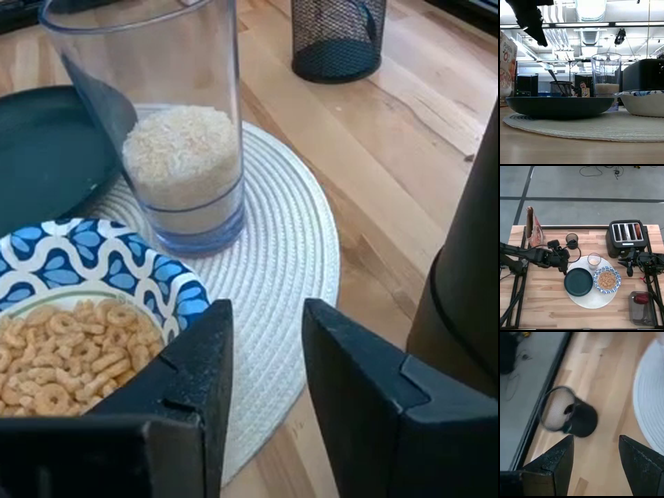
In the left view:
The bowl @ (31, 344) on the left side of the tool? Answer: Yes.
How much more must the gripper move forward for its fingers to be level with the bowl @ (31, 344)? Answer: Around 4 inches to go.
